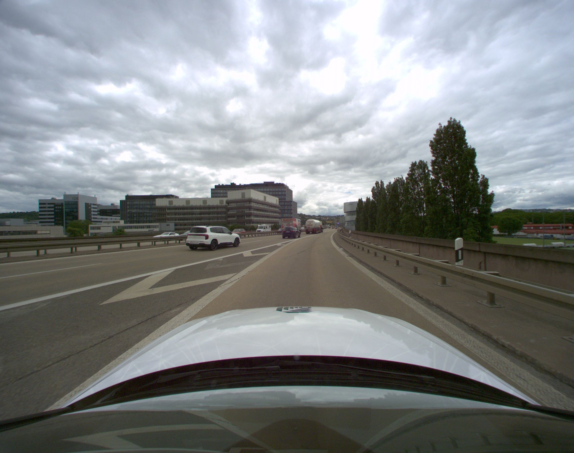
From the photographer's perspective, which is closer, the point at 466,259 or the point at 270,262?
the point at 466,259

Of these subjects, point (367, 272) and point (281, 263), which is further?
point (281, 263)

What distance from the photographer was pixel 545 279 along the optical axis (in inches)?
156

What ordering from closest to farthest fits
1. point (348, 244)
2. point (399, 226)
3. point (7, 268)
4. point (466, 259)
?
1. point (466, 259)
2. point (7, 268)
3. point (348, 244)
4. point (399, 226)

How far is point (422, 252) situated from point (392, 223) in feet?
139

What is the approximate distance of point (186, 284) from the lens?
584 centimetres

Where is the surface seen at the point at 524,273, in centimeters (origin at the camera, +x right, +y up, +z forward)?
(470, -96, 433)

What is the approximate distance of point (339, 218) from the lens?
166ft

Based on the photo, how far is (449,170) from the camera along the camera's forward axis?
985 inches

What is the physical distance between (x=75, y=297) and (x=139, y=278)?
1.72 meters

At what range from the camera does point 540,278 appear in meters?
4.05

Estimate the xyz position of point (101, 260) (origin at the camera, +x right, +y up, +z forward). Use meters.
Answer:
(-8.99, -1.63, 10.19)

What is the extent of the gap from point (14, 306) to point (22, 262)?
26.4ft

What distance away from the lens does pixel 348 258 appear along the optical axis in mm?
10684

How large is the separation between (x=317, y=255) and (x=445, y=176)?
22861 mm

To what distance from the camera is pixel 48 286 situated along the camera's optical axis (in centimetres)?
561

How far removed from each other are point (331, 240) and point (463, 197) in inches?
621

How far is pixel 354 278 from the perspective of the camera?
6549mm

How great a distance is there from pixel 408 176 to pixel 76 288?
4239 centimetres

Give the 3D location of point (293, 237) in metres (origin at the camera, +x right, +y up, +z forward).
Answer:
(0.37, -1.63, 29.11)

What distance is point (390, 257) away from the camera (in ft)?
25.0

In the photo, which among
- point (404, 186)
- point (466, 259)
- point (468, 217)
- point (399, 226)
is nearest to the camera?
point (466, 259)

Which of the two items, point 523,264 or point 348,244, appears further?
point 348,244
